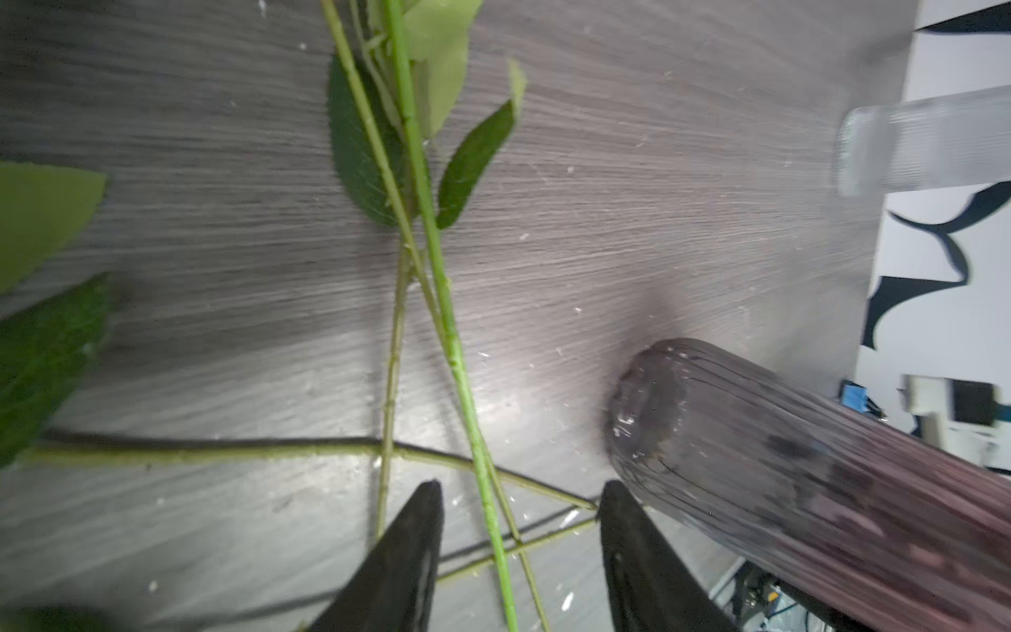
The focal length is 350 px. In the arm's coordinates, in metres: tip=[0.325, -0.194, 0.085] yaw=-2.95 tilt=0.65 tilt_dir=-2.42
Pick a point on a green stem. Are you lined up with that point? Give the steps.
Green stem: pixel (553, 536)
Where the gripper would land, going straight down: (421, 402)
Error right in the picture ≈ 0.079 m
Error up in the picture ≈ -0.102 m
Picture right, in the arm's axes = (cos(yaw), sin(yaw)) = (cos(-2.95), sin(-2.95)) = (-0.982, -0.190)
Picture up, in the arm's axes = (-sin(yaw), cos(yaw)) = (0.190, -0.982)
Move = error right × picture right + error up × picture up = 0.079 × (-0.982, -0.190) + (-0.102) × (0.190, -0.982) = (-0.097, 0.085) m
Target = tip + move = (0.325, -0.194) + (-0.097, 0.085) = (0.228, -0.109) m
Distance to move = √((-0.097)² + 0.085²) = 0.129 m
Lined up (within 0.02 m)? 0.129 ≥ 0.02, so no
